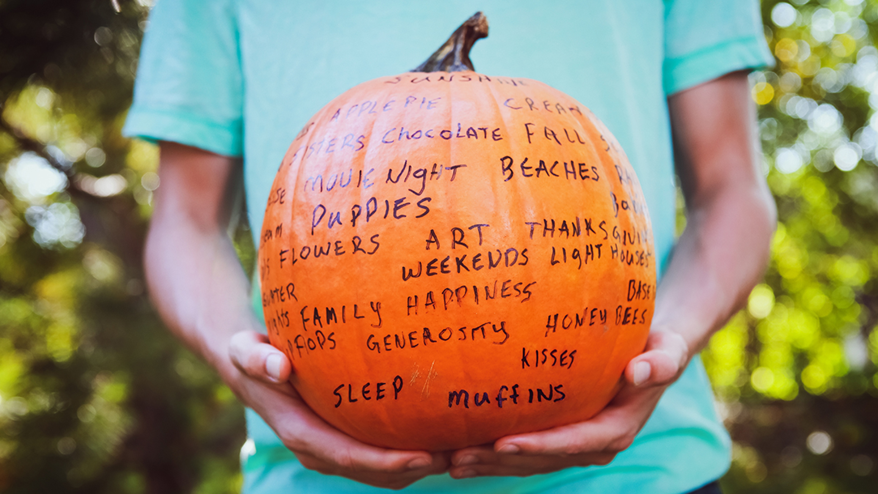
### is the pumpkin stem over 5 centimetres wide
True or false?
False

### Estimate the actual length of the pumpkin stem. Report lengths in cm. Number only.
6.5

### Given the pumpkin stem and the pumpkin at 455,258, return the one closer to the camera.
pumpkin

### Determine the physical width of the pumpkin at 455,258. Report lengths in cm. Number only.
24.0

